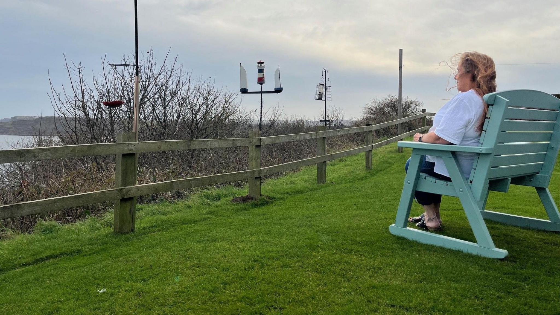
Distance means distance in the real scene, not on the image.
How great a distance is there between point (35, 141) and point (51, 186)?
4.54 meters

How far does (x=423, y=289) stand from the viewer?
2.39 m

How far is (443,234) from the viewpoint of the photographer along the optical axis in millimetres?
3432

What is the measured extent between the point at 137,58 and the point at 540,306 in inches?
205

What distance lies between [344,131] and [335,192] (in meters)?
2.28

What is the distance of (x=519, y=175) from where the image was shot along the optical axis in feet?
10.6

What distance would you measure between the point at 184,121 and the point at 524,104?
9.39 meters

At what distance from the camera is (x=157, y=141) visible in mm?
4488

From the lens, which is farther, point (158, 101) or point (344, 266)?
point (158, 101)

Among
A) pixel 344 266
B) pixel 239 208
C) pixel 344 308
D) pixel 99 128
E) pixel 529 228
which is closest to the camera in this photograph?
pixel 344 308

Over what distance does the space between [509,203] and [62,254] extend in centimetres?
489

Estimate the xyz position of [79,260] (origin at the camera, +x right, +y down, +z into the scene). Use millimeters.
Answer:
(-1711, 877, 3426)

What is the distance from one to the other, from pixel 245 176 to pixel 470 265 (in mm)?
3472

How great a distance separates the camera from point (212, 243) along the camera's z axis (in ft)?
11.6

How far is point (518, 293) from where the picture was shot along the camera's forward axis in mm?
2332

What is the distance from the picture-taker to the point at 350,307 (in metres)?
2.21

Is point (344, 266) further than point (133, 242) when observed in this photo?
No

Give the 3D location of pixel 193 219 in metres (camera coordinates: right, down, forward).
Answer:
(-1.04, 0.74, 4.78)

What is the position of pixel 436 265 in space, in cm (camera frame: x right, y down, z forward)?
(106, 73, 271)

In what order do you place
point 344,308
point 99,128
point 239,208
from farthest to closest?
point 99,128
point 239,208
point 344,308

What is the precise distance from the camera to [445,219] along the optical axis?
3.97 m

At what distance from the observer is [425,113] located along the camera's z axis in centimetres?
1434

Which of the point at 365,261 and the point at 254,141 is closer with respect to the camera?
the point at 365,261
